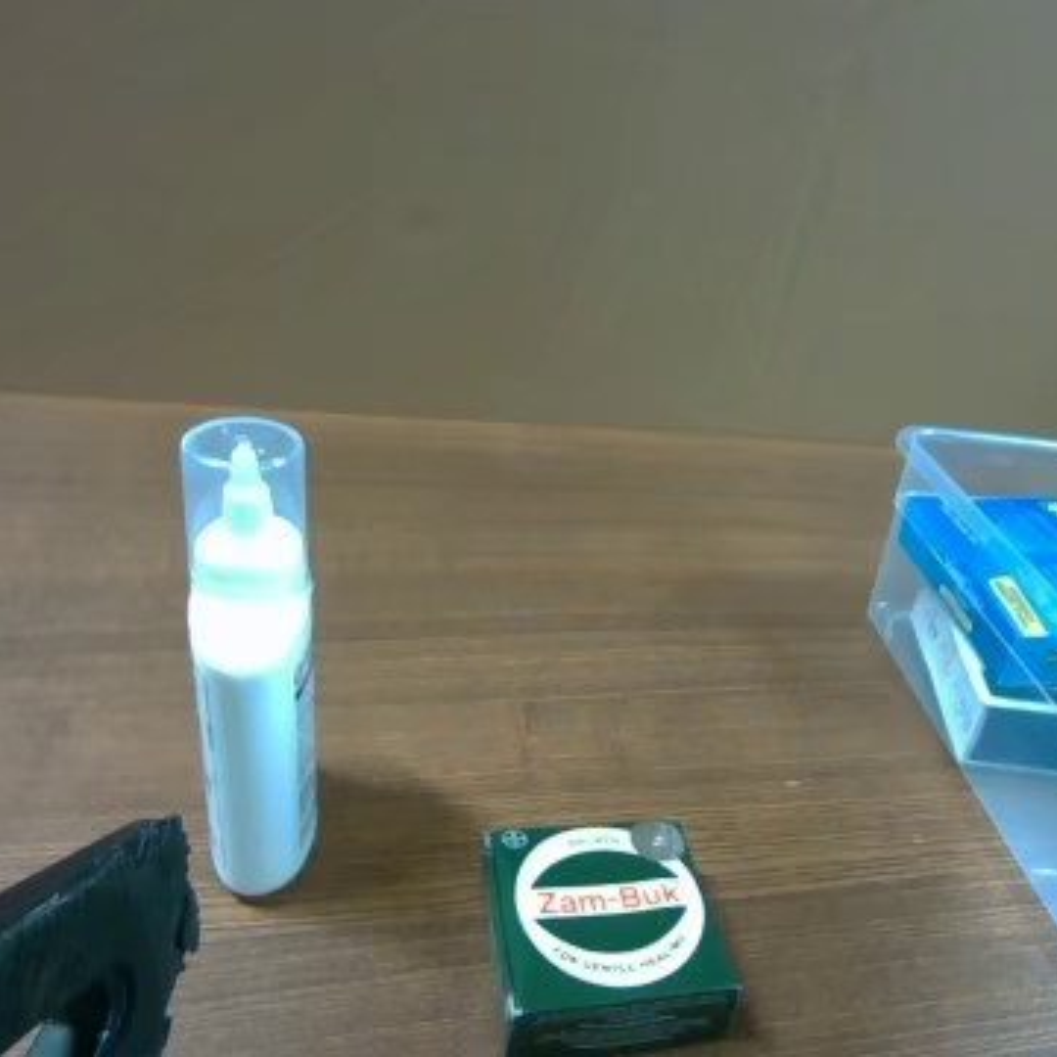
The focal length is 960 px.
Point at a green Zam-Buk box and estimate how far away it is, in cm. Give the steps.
Location: (618, 982)
Edge pixels: (493, 947), (715, 926)
Size in the image = sqrt((715 - 493)^2 + (947 - 926)^2) = 223 px
Actual size ≈ 6.4 cm
Distance = focal length * actual size / size in the image = 960 * 6.4 / 223 = 27.6 cm
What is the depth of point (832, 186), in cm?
58.8
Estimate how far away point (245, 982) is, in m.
0.264
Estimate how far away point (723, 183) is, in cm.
57.1
